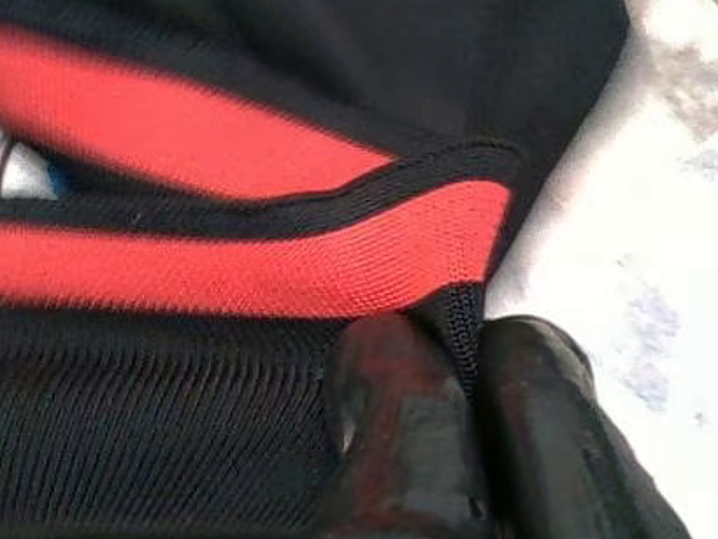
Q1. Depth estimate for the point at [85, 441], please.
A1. 9.2 cm

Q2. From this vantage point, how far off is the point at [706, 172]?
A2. 75.2 cm

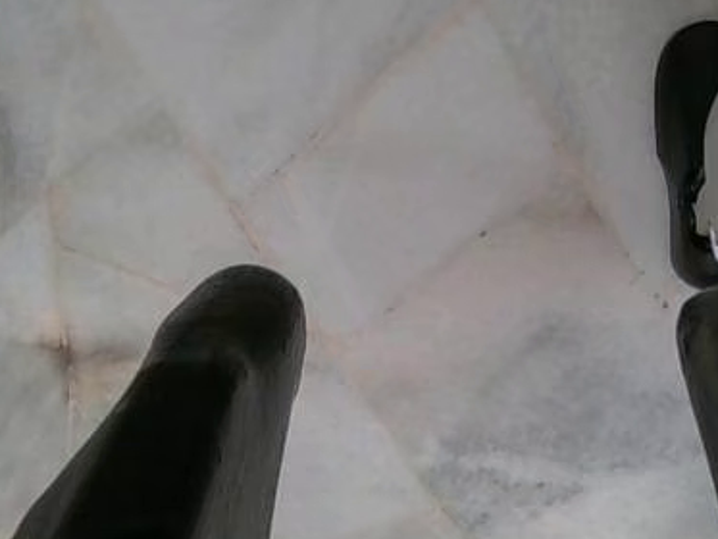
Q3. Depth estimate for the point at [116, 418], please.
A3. 7.1 cm

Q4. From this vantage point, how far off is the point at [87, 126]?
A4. 68.0 cm

